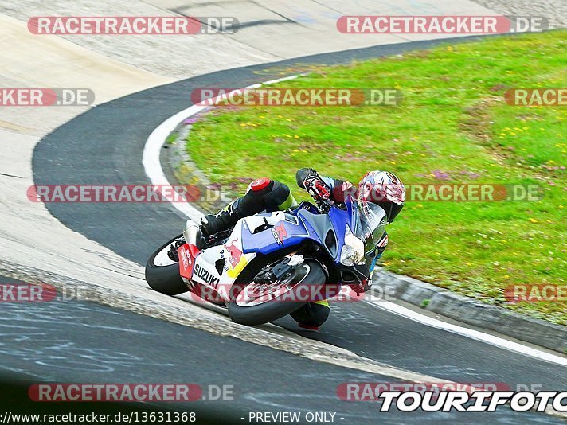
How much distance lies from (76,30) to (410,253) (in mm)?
26374

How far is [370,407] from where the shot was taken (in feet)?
39.6

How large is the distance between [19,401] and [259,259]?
616 centimetres

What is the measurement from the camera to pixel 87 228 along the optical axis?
22.2 meters

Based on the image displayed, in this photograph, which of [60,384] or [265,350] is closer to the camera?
[60,384]

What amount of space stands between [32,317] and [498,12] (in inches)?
1912

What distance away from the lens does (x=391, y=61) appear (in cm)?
4664

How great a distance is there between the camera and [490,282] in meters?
20.1

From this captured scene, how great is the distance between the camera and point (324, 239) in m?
15.0

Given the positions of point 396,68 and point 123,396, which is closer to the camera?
point 123,396

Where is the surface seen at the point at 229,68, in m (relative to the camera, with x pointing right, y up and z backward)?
(-1.34, 3.61, -45.38)

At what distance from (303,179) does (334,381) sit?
10.8 feet

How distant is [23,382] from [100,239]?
10996 mm

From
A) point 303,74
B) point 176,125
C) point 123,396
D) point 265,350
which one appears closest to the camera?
point 123,396

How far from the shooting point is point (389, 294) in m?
19.8

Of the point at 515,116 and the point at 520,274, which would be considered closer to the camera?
the point at 520,274

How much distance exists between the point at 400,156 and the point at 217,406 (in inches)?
796

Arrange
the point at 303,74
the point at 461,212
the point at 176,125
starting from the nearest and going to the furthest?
the point at 461,212 → the point at 176,125 → the point at 303,74

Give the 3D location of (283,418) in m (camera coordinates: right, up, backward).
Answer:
(0.00, -1.25, -11.04)

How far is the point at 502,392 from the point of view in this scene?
13805 millimetres

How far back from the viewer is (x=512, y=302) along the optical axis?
1902 cm

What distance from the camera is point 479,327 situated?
1835 centimetres

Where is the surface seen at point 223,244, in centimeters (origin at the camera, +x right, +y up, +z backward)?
(-54, -29, -1635)
